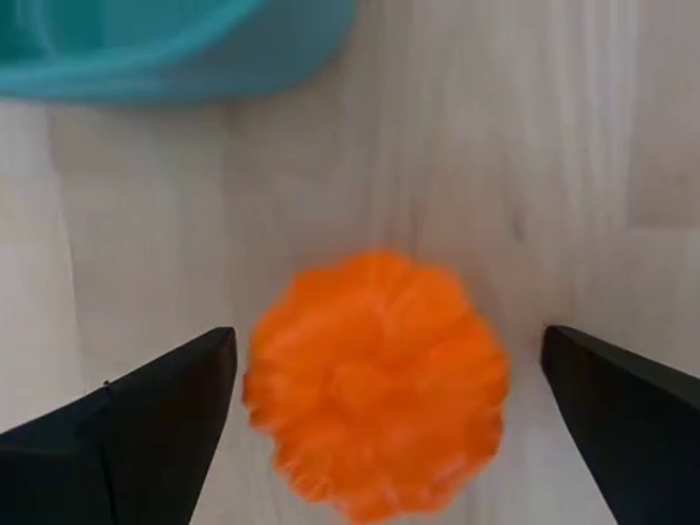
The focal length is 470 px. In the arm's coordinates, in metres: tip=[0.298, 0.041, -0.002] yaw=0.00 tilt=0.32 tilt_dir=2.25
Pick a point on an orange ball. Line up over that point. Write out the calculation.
Orange ball: at (376, 382)
Where the gripper would land: (390, 343)
Gap right in the picture ~ 0.001 m
Gap up in the picture ~ 0.000 m
Picture right, in the arm's axes = (cos(yaw), sin(yaw)) = (cos(0.00), sin(0.00)) = (1.000, 0.000)
Picture up, in the arm's axes = (-sin(yaw), cos(yaw)) = (0.000, 1.000)
Move = gap right * picture right + gap up * picture up = 0.001 * (1.000, 0.000) + 0.000 * (0.000, 1.000) = (0.001, 0.000) m
New position = tip + move = (0.298, 0.041) + (0.001, 0.000) = (0.299, 0.041) m
Length of the move = sqrt(0.001**2 + 0.000**2) = 0.001 m
Lined up before moving (within 0.02 m)? 0.001 < 0.02, so yes
